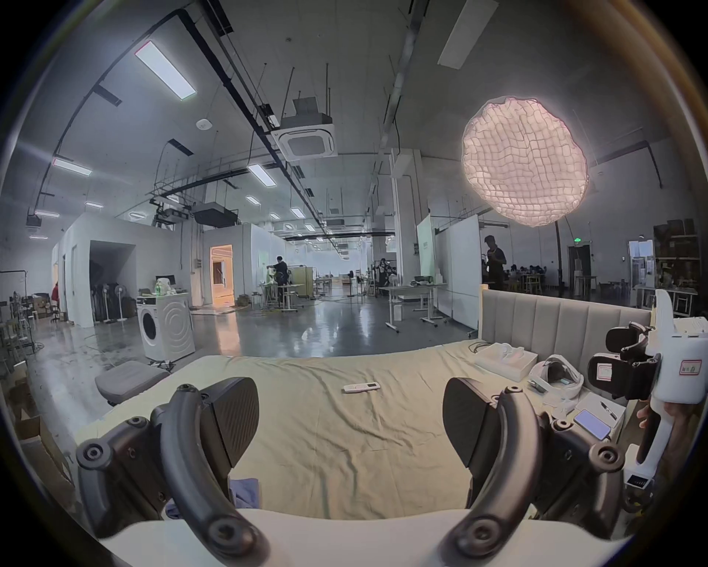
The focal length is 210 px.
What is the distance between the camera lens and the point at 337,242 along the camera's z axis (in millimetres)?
7343

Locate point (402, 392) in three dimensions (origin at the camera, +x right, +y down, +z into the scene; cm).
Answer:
(20.2, 45.5, 79.7)

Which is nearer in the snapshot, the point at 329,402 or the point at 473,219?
the point at 329,402

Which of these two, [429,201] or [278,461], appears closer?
[278,461]

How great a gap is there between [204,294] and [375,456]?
814.5cm

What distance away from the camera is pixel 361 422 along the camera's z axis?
61.4 centimetres

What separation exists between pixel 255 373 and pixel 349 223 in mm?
7263

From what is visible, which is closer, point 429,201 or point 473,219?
point 473,219

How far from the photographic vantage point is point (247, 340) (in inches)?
126.59

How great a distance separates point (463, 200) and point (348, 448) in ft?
25.695

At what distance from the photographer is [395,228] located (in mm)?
6404

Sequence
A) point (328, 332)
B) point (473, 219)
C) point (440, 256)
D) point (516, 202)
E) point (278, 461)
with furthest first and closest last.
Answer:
point (440, 256) → point (328, 332) → point (473, 219) → point (516, 202) → point (278, 461)

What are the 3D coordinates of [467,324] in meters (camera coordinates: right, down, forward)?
(1.938, 0.689, 3.220)

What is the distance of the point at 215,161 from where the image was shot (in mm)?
4907

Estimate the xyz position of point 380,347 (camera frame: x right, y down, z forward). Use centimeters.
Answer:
(36.2, 86.4, 277.3)

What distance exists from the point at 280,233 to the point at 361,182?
3.659 metres

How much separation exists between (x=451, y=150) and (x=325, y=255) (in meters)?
5.748

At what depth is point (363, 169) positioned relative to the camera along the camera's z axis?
6975mm

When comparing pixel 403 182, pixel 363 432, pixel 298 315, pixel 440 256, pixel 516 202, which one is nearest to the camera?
pixel 363 432

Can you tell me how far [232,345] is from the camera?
291.5 centimetres

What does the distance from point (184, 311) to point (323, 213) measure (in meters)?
6.447

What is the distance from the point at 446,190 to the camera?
634.3 cm

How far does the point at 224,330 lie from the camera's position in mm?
3798
